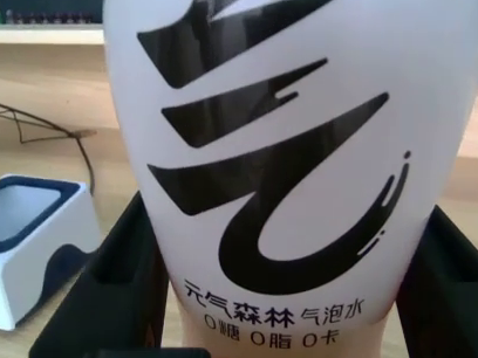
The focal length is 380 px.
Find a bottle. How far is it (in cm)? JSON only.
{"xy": [294, 82], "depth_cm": 5.5}
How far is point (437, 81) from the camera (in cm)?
5.8
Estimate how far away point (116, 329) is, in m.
0.07
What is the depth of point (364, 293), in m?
0.08
